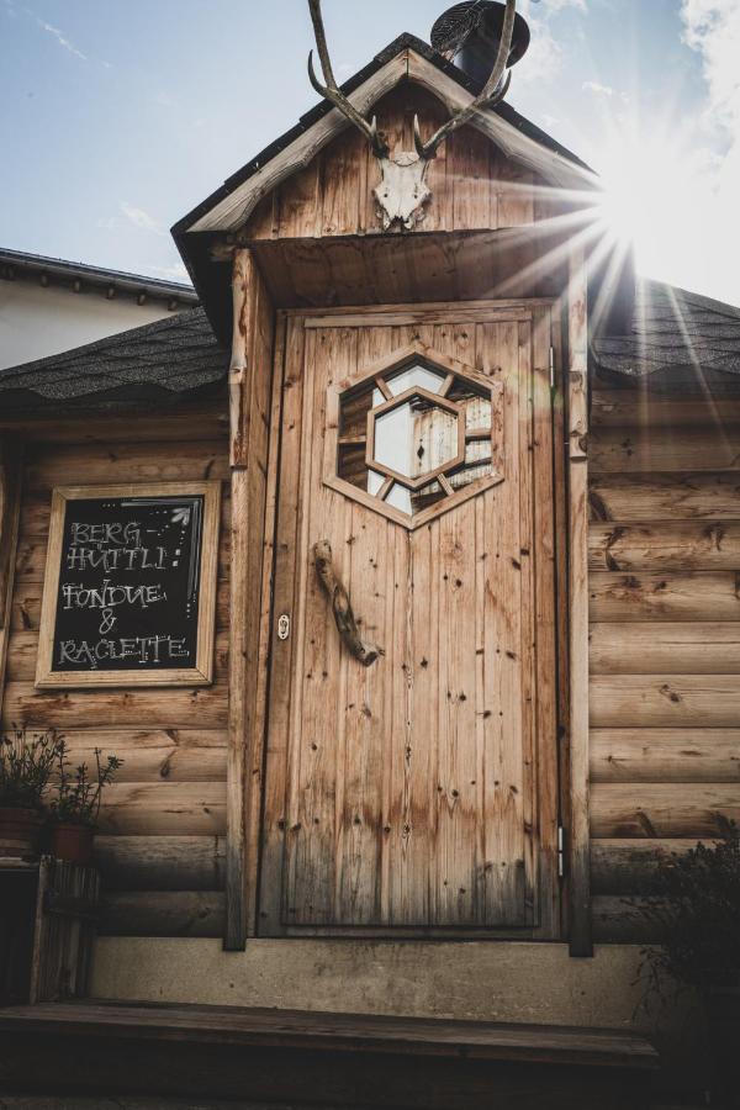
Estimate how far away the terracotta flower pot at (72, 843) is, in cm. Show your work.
Opposite edges: (52, 843), (93, 843)
True span ≈ 19.5 cm
Span in pixels = 93 - 52 = 41 px
Focal length ≈ 1240 px
Distance from the camera = focal length · true span / span in pixels = 1240 · 19.5 / 41 = 589.8 cm
